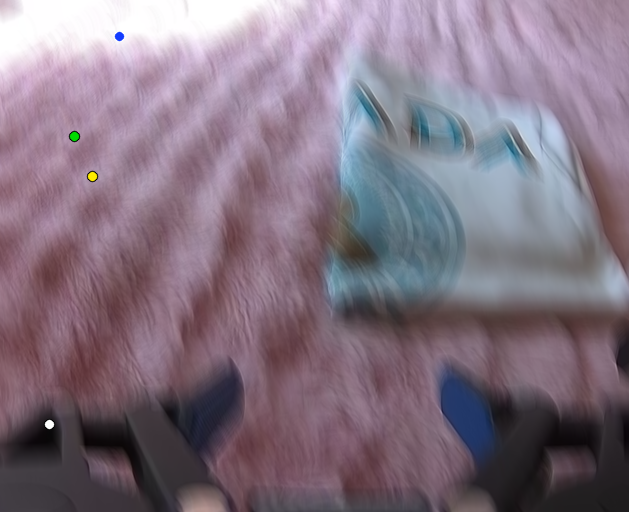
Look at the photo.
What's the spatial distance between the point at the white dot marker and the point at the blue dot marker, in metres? 0.692 m
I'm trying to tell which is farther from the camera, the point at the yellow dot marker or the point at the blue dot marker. the point at the blue dot marker
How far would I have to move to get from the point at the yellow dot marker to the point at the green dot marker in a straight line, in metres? 0.085 m
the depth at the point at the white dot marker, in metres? 0.081 m
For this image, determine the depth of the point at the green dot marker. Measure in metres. 0.428 m
